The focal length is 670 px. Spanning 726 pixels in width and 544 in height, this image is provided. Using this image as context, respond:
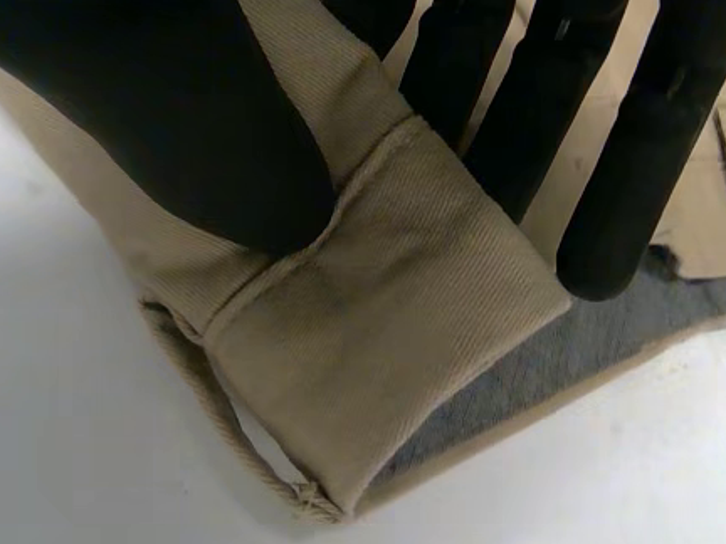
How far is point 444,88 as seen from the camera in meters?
0.14

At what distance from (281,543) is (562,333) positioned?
91 mm

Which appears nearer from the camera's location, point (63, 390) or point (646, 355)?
point (63, 390)

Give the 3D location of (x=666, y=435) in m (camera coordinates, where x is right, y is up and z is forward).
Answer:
(0.086, -0.046, 0.183)

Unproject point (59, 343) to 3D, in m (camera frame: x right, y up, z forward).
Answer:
(-0.056, -0.013, 0.125)

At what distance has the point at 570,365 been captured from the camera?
173mm

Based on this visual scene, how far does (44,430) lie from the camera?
12.0 centimetres

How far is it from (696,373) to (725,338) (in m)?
0.02

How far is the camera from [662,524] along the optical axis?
0.564 feet

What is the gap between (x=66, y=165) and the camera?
127 mm

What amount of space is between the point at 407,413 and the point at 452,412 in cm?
4.3

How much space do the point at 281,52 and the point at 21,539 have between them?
9.5 centimetres

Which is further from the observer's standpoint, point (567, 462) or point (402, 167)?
point (567, 462)

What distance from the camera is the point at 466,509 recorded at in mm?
146

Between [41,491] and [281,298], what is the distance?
54 millimetres

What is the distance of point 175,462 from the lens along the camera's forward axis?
126mm

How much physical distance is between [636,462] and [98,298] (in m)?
0.14

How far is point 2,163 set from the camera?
129mm

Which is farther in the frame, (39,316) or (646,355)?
(646,355)

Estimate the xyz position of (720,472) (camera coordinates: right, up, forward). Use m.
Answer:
(0.105, -0.059, 0.189)

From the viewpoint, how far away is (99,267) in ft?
0.43
